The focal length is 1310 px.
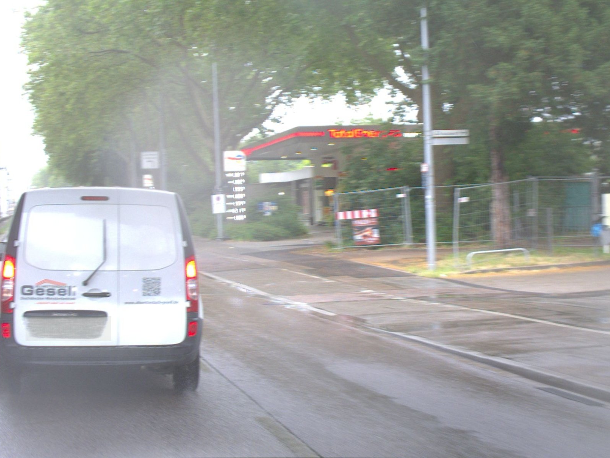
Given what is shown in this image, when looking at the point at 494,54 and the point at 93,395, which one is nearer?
the point at 93,395

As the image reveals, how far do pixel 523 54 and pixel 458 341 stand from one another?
1698 cm

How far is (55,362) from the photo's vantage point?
10223mm

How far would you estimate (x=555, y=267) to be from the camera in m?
30.7

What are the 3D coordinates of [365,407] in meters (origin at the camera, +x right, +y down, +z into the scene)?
(0.50, 1.46, 10.82)

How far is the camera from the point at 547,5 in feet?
96.0

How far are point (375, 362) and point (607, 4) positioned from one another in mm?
19001

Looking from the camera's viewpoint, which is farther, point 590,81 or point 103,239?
point 590,81

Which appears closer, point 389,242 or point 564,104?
point 564,104

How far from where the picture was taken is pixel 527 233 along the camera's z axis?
34.5m

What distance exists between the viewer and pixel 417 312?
21309mm

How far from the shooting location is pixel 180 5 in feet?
134

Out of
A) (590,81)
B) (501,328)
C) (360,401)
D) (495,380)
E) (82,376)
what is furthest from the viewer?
(590,81)

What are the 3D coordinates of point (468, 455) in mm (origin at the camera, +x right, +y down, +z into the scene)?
(1075, 1483, 8632)

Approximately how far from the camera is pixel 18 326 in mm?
10216

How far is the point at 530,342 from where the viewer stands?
51.4 ft

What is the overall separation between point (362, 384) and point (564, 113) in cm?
1913

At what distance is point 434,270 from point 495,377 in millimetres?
18407

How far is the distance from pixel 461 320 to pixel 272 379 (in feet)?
23.3

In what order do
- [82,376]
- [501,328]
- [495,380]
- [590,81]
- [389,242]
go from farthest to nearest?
[389,242] → [590,81] → [501,328] → [495,380] → [82,376]

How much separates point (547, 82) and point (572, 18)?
1.66 metres

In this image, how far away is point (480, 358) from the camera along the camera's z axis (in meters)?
14.3

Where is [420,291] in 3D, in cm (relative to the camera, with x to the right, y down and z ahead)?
(234, 126, 2641)
